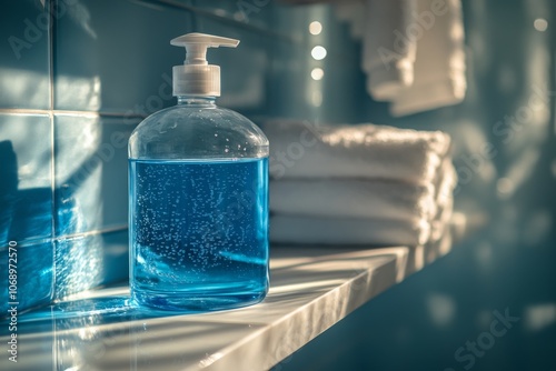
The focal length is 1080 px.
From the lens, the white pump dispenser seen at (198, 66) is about 70.5 cm away.
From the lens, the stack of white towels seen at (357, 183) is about 97.1 cm away.
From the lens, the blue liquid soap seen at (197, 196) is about 70.0 cm away.
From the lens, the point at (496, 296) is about 126.8 cm away.
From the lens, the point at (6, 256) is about 69.3 cm away.
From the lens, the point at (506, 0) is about 126.5 cm away.
